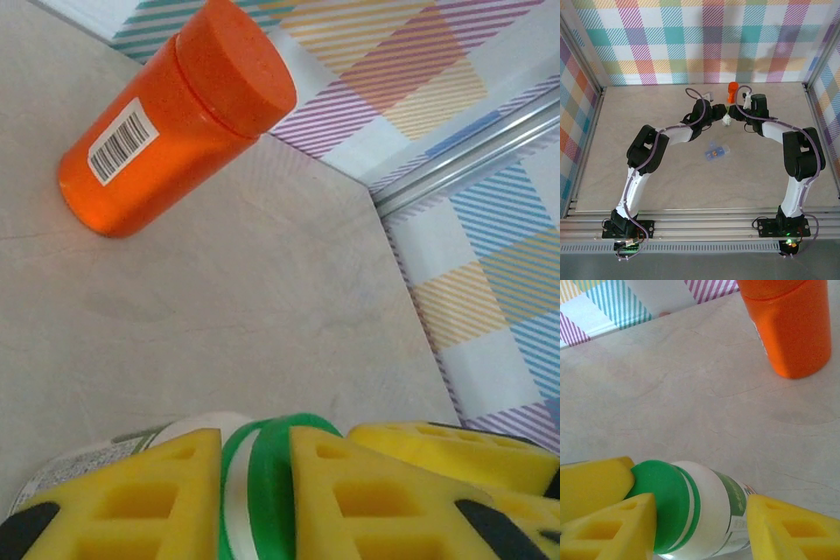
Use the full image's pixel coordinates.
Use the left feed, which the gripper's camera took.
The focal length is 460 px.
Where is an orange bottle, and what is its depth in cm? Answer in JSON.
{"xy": [164, 129], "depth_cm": 17.7}
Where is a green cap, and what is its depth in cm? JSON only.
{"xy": [252, 513], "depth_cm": 8.4}
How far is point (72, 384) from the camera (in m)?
0.183
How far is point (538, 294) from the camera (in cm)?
51.5
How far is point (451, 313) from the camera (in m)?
0.572
